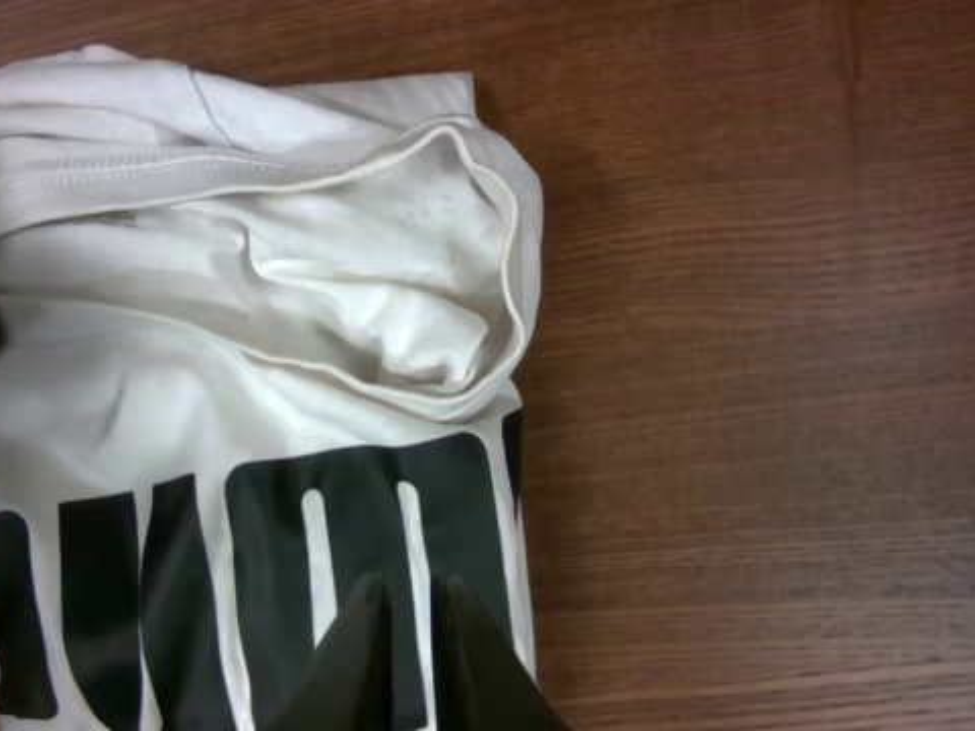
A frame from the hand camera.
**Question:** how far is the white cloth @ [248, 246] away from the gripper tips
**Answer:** 15.3 centimetres away.

